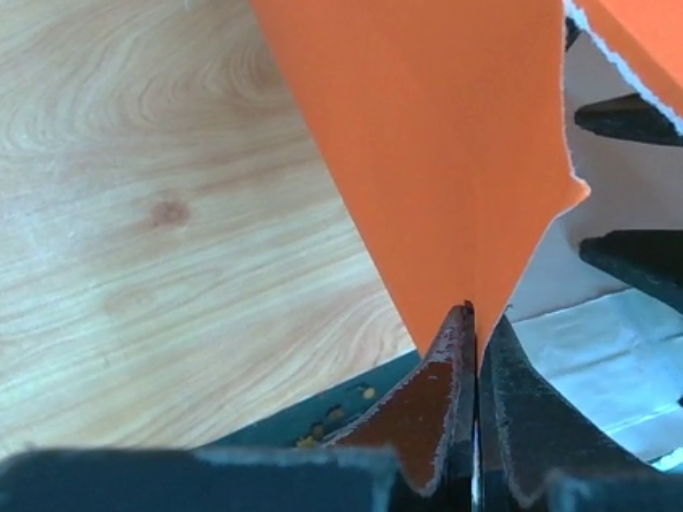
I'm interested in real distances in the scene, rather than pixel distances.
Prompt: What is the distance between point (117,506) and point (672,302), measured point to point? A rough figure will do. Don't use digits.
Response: One hundred seventy-nine millimetres.

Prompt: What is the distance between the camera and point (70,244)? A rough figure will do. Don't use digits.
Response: Three hundred forty-one millimetres.

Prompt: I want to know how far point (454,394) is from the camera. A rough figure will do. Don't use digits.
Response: Ninety-four millimetres.

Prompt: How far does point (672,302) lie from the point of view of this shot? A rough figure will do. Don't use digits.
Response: One hundred eighty-two millimetres.

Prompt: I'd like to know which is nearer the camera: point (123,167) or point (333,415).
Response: Point (123,167).

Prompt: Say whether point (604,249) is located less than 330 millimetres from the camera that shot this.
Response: Yes.

